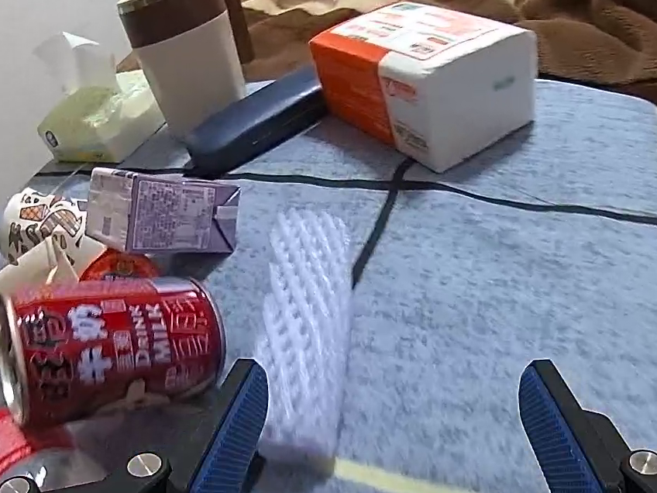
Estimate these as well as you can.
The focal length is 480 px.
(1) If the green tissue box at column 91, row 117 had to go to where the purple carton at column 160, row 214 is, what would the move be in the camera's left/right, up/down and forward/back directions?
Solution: 155 mm right, 101 mm down, 145 mm back
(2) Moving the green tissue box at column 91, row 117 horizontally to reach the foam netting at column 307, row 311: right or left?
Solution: right
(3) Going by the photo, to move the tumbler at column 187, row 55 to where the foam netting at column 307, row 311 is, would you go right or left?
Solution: right
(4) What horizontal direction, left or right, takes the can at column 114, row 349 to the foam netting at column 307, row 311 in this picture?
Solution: right
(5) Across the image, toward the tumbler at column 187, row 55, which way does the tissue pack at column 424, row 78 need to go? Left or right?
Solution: left
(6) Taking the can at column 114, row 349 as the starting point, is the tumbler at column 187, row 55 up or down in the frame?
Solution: up
